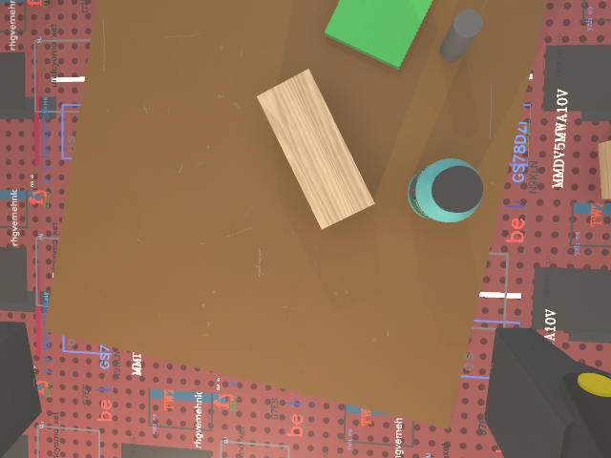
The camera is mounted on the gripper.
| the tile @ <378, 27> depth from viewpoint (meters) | 0.380 |
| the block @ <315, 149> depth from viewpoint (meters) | 0.336 |
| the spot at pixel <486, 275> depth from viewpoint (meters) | 0.387 |
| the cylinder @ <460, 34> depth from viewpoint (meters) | 0.325 |
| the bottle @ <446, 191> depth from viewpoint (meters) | 0.296 |
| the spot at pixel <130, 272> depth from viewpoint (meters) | 0.421 |
